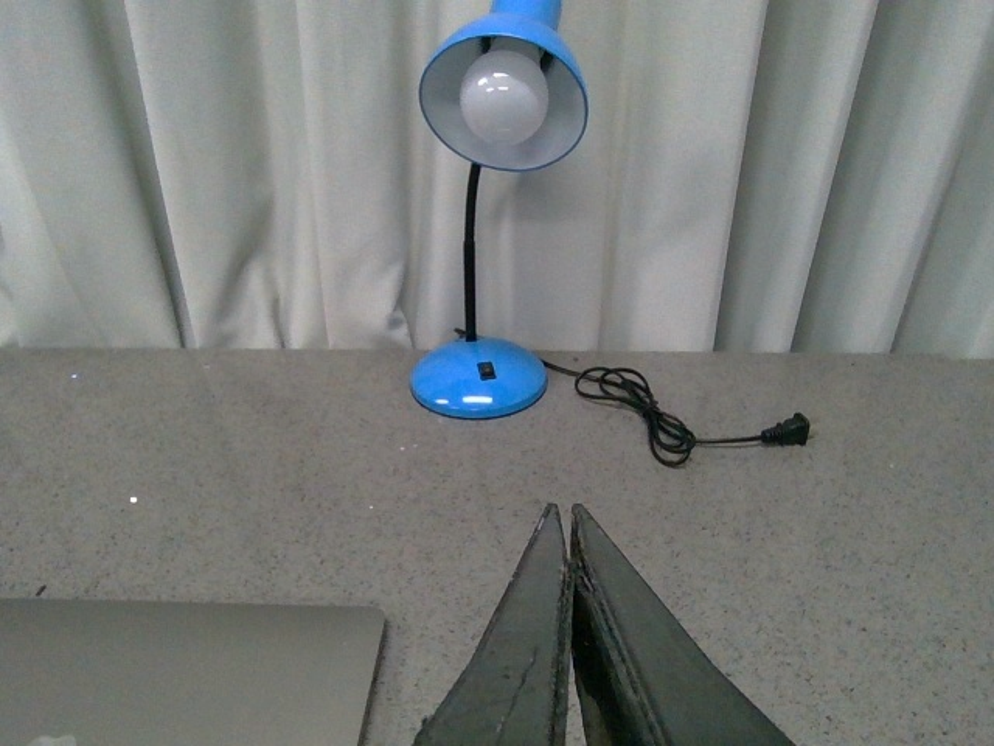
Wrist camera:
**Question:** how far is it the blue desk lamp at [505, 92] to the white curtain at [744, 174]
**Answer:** 32.7 cm

